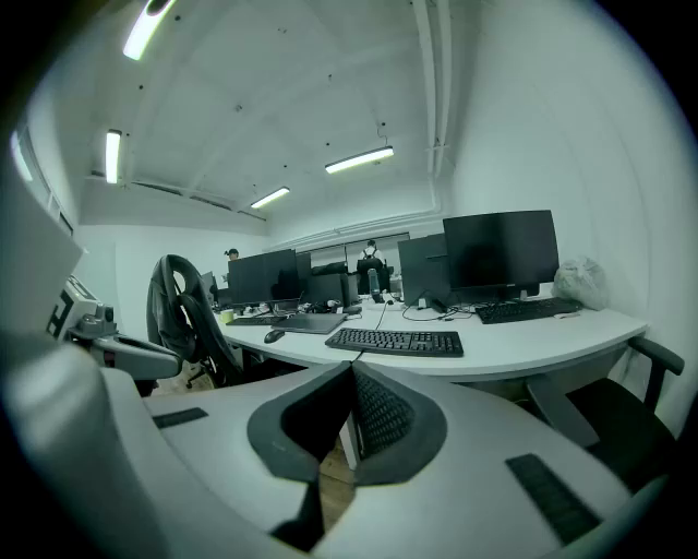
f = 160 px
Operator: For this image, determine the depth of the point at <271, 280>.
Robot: From the lens, the point at <271, 280> is about 1096 millimeters away.
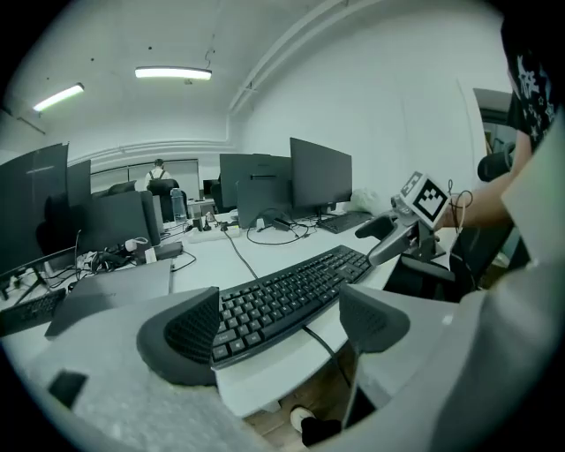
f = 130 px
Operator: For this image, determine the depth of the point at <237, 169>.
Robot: From the lens, the point at <237, 169> is about 758 millimeters away.
